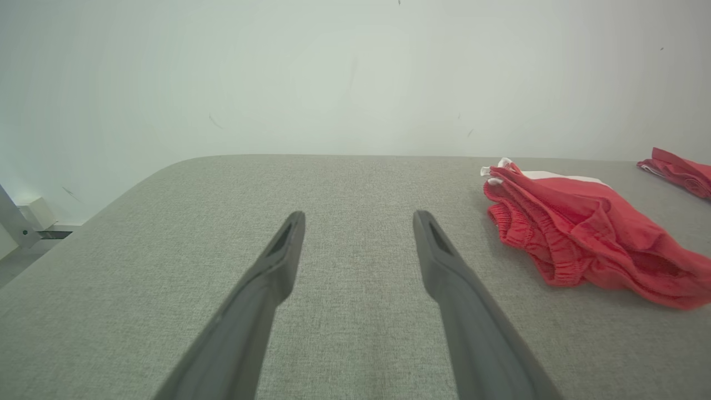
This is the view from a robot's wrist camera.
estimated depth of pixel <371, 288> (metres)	0.225
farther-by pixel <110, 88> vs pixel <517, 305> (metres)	0.353
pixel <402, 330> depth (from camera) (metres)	0.198
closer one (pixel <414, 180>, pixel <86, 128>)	pixel <414, 180>
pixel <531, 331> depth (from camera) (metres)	0.197
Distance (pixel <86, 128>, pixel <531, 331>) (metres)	0.930
